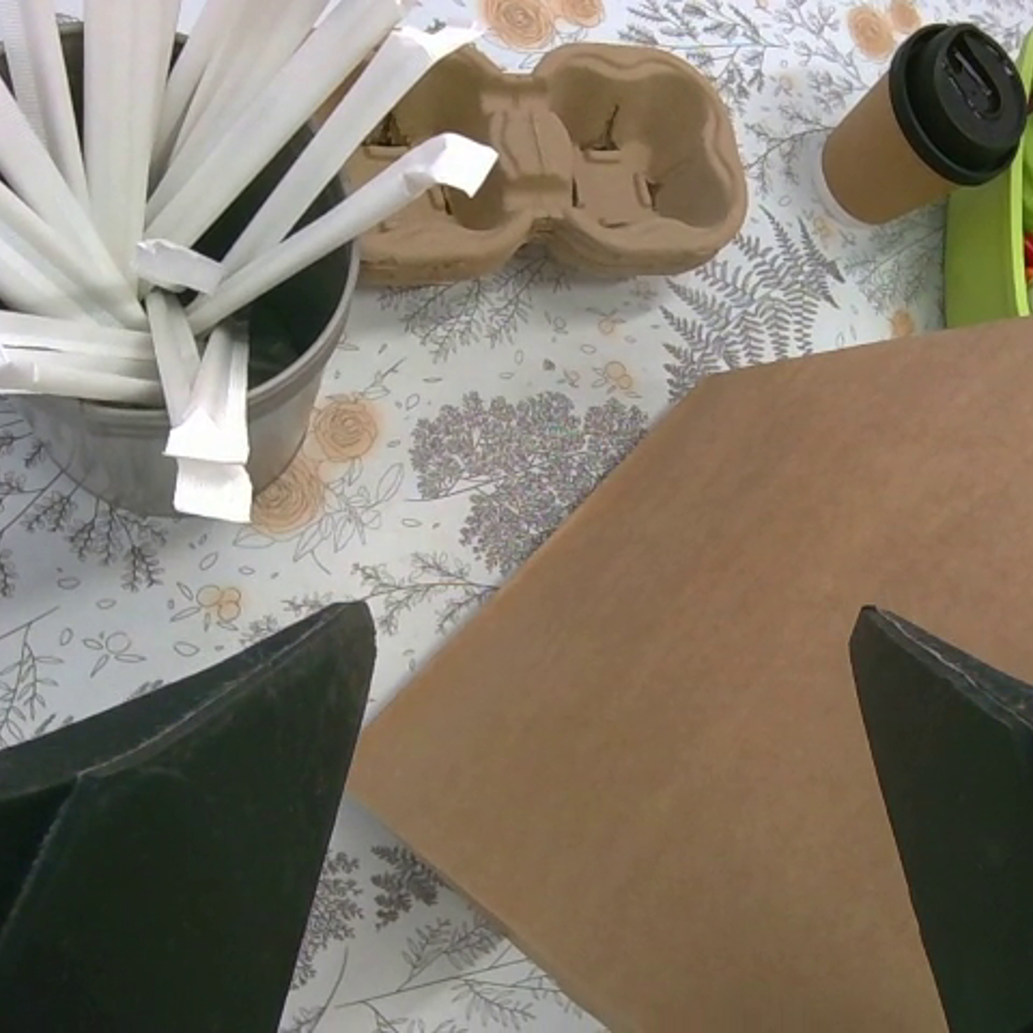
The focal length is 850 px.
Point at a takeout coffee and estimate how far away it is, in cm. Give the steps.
Position in the image: (935, 128)
Opposite edges: (872, 89), (984, 179)
Size in the image = √((984 − 872)² + (179 − 89)²) = 144 px
True size ≈ 7.8 cm
Depth = focal length × true size / size in the image = 850 × 7.8 / 144 = 46.0 cm
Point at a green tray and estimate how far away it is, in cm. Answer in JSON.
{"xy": [984, 252], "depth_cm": 50.5}
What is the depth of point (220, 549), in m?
0.349
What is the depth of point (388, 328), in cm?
39.4
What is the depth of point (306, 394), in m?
0.265
